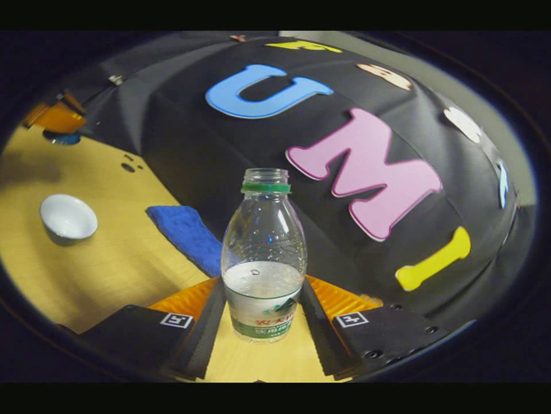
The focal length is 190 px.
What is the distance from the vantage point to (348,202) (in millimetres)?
511

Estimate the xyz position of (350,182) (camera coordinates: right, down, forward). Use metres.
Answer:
(0.217, -0.083, 0.511)

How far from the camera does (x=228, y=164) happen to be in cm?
56.0

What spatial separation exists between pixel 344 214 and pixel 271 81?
56.4 centimetres

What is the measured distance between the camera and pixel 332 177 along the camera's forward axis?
0.520 metres

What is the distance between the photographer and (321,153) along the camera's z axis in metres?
0.525

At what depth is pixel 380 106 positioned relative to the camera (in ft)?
1.715

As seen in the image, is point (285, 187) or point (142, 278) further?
point (142, 278)

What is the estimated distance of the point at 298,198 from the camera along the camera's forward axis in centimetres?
53.0

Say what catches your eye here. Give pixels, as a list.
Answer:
- cup [68, 217]
- lid [63, 138]

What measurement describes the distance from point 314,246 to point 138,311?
1.625 feet

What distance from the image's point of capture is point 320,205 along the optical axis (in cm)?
51.9

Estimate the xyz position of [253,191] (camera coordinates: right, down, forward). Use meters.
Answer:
(-0.013, -0.011, 0.118)

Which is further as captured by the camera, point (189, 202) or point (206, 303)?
point (189, 202)

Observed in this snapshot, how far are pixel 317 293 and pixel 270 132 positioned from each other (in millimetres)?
535

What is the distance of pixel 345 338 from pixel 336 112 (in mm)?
640

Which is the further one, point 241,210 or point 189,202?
point 189,202

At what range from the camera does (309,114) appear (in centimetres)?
52.7
